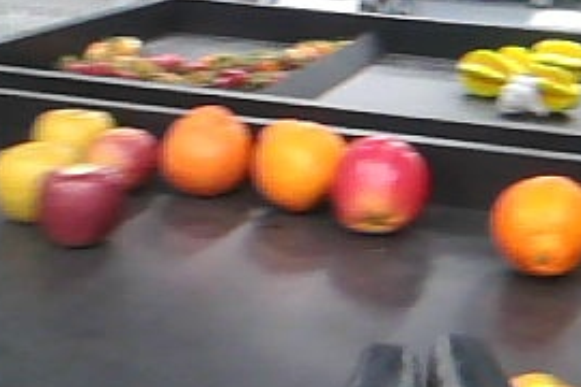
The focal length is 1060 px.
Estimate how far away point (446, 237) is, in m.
1.057
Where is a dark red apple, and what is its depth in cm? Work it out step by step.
Location: (379, 190)
Edge pixels: (379, 136), (379, 233)
Size in the image = 233 - 136 = 97 px
Physical size ≈ 9.5 cm
Depth = focal length × physical size / size in the image = 1060 × 9.5 / 97 = 103.8 cm
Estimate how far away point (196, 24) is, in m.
2.076
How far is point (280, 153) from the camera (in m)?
1.079
